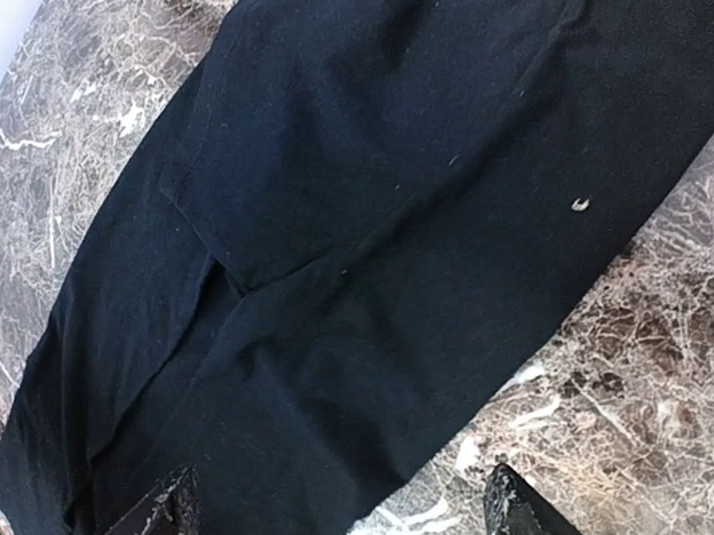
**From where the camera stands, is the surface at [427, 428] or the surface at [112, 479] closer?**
the surface at [427, 428]

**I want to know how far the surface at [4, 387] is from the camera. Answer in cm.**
~34.8 cm

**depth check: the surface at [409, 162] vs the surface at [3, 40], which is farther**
the surface at [3, 40]

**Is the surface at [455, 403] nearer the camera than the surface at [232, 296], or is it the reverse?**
the surface at [455, 403]

